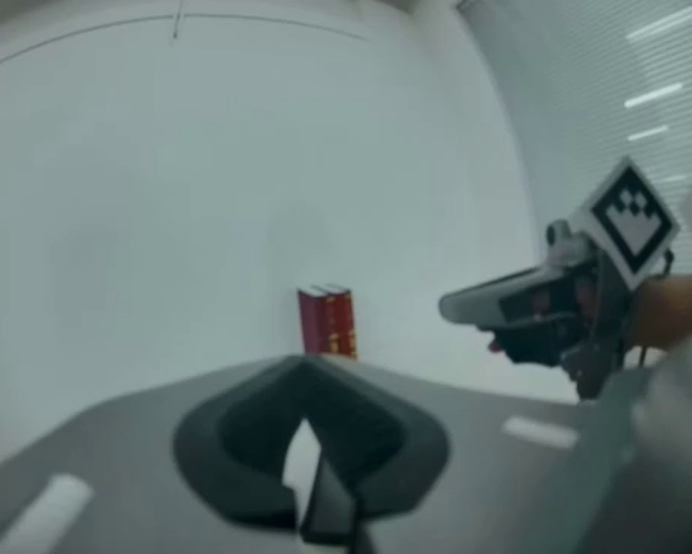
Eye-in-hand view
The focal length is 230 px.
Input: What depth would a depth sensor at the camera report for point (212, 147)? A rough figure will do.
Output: Roughly 528 millimeters.
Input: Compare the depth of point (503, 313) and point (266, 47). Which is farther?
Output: Point (266, 47).
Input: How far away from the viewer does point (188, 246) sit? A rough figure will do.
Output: Roughly 523 millimeters.
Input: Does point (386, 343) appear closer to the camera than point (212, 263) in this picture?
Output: No.
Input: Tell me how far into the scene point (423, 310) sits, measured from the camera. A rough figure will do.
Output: Roughly 936 millimeters.
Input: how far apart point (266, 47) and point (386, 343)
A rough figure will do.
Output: Roughly 1219 millimeters.
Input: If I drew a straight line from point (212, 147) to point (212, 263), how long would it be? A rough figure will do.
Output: Roughly 354 millimeters.
